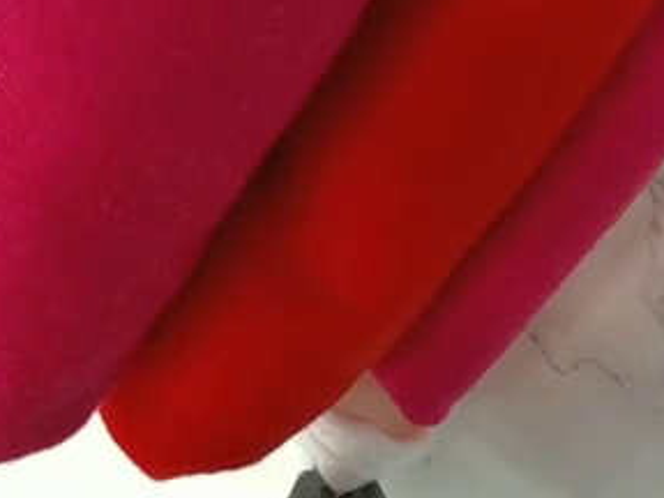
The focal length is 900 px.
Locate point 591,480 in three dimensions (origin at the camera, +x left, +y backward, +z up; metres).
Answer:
(-0.042, -0.142, -0.038)

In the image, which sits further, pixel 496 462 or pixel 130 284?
pixel 496 462

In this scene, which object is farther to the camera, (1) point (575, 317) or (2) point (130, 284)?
(1) point (575, 317)

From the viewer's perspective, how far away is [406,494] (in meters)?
0.16

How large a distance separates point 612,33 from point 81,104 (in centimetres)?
5.3

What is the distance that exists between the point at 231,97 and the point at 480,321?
5.0cm

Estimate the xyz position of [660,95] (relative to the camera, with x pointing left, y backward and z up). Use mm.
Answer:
(-37, -104, 17)

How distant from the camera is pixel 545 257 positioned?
112 mm

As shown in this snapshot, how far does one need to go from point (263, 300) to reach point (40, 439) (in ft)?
0.09

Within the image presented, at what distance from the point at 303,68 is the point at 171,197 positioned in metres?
0.02

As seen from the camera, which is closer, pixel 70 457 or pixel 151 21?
pixel 151 21

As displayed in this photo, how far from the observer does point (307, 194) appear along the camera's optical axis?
0.09 metres

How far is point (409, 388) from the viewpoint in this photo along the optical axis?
0.12 meters

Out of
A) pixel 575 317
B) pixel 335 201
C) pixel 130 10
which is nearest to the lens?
pixel 130 10

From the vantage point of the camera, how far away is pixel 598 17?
0.09 meters

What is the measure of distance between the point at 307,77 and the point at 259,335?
0.094 feet

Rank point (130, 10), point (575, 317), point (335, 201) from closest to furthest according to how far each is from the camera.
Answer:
point (130, 10) < point (335, 201) < point (575, 317)

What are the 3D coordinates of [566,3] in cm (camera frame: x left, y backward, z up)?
(-2.2, -8.9, 2.3)

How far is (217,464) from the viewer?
10.5 centimetres

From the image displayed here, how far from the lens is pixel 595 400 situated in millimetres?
144

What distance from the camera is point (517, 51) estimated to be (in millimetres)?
90

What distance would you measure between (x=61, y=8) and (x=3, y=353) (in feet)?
0.10

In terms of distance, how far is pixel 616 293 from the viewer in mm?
144
